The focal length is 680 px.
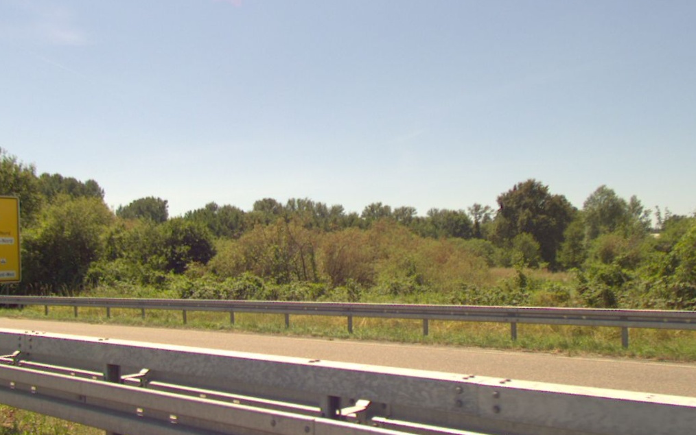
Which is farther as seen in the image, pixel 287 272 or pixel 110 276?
pixel 110 276

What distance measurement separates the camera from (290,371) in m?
10.9

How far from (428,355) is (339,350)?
6.41ft

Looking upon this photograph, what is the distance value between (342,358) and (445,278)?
18.6m

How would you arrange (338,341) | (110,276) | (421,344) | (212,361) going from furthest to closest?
(110,276) > (338,341) > (421,344) > (212,361)

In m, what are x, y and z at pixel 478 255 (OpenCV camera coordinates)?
(8.55, 2.53, 46.59)

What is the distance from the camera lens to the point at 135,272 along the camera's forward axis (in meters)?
32.4

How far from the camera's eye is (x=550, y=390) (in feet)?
28.8

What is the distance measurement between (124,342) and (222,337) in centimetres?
247

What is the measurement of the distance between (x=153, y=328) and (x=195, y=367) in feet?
28.5

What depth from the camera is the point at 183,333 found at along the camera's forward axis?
18.5 meters

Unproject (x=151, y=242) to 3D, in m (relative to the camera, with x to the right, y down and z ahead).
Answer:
(-11.51, 1.39, 39.13)

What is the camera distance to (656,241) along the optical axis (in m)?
59.5

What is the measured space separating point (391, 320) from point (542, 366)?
449 centimetres

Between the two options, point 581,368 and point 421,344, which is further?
point 421,344

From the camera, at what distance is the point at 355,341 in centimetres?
1518

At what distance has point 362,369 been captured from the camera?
1094 cm

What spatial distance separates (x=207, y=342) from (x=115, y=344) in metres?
2.19

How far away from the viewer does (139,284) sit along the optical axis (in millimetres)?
32121

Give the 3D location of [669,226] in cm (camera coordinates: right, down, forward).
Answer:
(2719, 89, 6119)

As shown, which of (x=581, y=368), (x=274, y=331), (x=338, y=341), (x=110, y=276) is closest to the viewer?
(x=581, y=368)

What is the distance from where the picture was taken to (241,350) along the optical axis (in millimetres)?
14004

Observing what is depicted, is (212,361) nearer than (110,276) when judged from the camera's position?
Yes
